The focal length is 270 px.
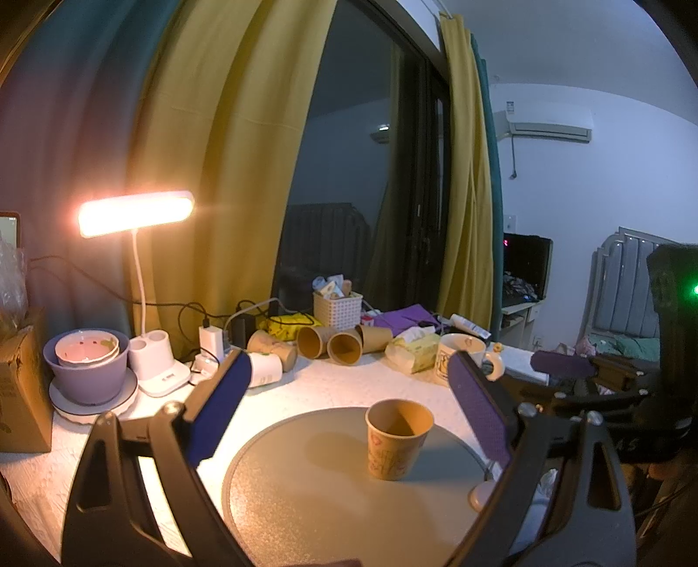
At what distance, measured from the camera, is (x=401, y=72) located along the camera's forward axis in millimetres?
1200

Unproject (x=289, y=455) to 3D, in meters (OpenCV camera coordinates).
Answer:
(-0.073, 0.218, 0.281)

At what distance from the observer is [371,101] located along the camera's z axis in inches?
43.41

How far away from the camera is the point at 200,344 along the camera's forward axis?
1.509ft

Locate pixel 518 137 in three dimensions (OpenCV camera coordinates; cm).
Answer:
(152.9, -129.2, 176.5)

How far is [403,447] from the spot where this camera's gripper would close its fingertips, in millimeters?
174

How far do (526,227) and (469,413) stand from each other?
231.1 centimetres

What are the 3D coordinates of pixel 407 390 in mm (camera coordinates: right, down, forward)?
(113, 204, 466)

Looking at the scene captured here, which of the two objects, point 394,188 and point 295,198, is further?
point 394,188

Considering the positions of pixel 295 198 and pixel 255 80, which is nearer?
pixel 255 80

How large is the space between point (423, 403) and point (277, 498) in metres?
0.299

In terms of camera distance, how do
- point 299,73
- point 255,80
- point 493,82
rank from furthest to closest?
1. point 493,82
2. point 299,73
3. point 255,80

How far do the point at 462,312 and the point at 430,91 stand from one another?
1.199m

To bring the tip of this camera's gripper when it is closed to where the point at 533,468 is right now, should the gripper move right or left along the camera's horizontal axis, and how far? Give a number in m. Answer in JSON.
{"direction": "right", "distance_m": 0.051}

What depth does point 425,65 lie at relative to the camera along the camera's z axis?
3.635 feet

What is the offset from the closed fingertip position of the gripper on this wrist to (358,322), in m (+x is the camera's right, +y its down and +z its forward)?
(0.030, 0.072, 0.566)

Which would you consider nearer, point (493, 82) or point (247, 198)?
point (247, 198)

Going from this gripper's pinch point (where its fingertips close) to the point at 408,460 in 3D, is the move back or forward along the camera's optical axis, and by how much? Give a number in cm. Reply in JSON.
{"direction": "forward", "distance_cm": 10.8}

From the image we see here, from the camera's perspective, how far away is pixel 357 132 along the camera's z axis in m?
1.045

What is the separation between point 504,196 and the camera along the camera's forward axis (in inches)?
75.07

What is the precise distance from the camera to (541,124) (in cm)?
157.6

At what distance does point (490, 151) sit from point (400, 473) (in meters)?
1.502

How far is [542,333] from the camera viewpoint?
177.9 centimetres

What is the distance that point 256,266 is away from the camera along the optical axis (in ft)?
1.805

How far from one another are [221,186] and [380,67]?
1256 mm

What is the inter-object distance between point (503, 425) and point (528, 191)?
2.411 metres

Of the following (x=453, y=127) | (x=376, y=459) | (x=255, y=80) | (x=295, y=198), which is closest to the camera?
(x=376, y=459)
